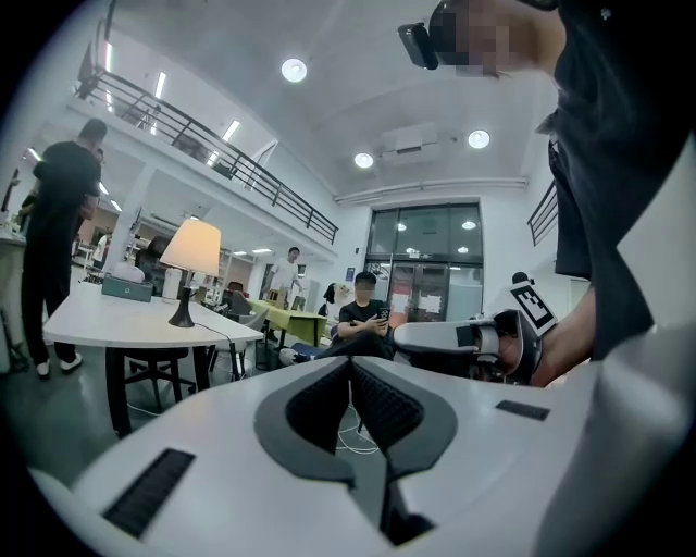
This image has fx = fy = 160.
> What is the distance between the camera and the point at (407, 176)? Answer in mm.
4545 mm
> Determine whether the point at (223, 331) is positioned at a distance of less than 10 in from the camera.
No
